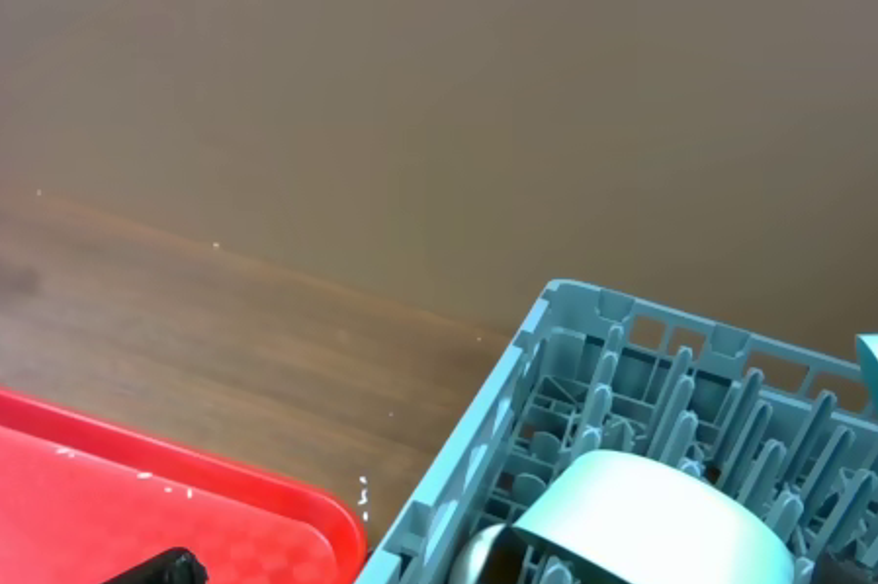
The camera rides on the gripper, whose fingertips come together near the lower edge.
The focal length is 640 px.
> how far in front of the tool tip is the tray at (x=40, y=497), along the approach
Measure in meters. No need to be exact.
0.19 meters
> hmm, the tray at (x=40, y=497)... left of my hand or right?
left
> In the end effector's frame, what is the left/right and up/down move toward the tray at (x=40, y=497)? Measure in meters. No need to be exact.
left by 0.24 meters / down by 0.13 meters
